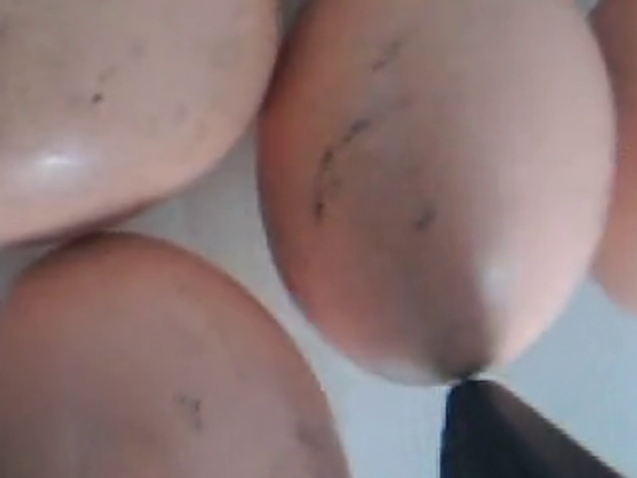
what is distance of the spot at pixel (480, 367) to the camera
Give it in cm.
About 11.4 cm.
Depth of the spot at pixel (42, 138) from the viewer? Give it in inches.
Close to 3.6 in.
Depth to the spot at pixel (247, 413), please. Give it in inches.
Roughly 4.0 in from the viewpoint.
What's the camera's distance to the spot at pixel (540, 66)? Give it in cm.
That's 11.2 cm.
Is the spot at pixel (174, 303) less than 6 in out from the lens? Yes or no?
yes
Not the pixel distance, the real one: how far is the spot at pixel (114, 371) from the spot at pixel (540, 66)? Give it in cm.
Roughly 5.7 cm.
